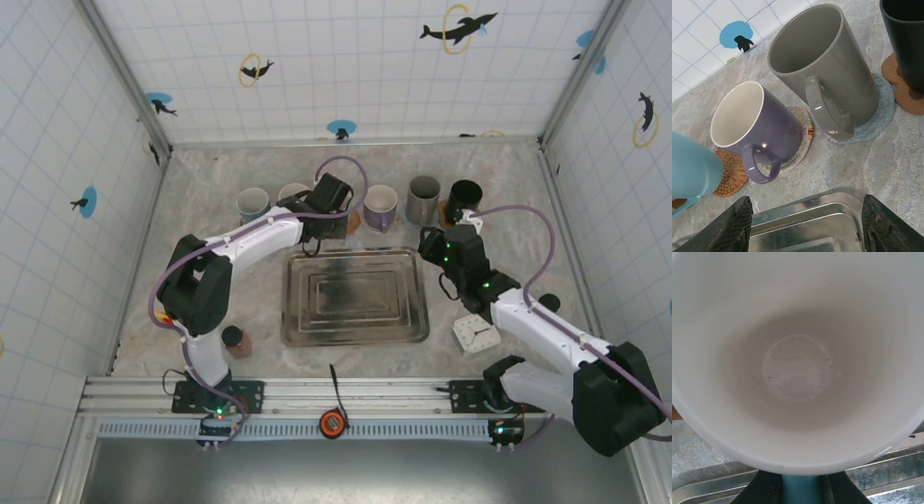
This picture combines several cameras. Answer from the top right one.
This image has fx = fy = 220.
What does the purple mug near column 761, row 128 measure across?
Answer:
0.079 metres
How long is the purple mug near column 761, row 128?
Answer:
0.117 metres
Camera-wise, the light blue ceramic cup near column 673, row 163 or the tall grey mug near column 828, row 67, which is closer?
Answer:
the tall grey mug
How wide is the tall grey mug near column 828, row 67, for grasping purposes?
Answer:
0.071 metres
Could you tell me how long the tall grey mug near column 828, row 67 is in the real world?
Answer:
0.134 metres
whats closer to the camera the purple mug near column 761, row 128 or the round woven brown coaster near column 731, row 175
Answer:
the purple mug
